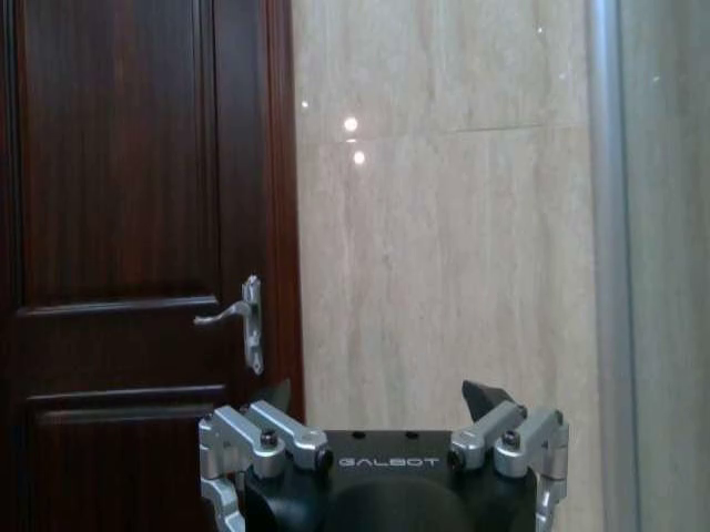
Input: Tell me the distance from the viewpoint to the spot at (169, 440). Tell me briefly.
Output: Measured from the camera, the spot at (169, 440) is 73.5 centimetres away.
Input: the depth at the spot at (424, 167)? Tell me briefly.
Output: The spot at (424, 167) appears at a camera distance of 61.9 centimetres.
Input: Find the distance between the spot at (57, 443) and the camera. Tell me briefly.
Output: Measured from the camera, the spot at (57, 443) is 74.9 centimetres away.
